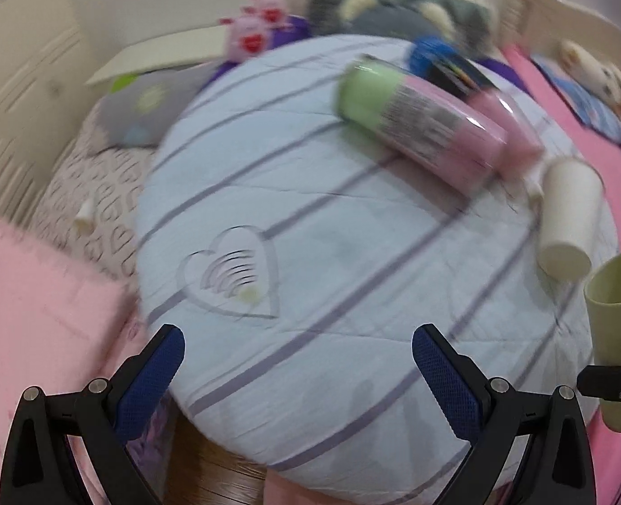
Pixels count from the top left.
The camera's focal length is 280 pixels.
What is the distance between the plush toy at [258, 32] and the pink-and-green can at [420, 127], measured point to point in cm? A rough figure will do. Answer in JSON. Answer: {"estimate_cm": 55}
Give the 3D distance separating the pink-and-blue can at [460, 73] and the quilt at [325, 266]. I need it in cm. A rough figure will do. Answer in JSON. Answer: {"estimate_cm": 23}
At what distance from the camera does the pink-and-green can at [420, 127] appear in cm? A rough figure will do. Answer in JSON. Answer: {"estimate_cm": 17}
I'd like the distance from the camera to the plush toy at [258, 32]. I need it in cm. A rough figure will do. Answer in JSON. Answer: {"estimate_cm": 48}
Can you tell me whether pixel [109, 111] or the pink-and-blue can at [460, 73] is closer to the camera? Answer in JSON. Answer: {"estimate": "pink-and-blue can at [460, 73]"}
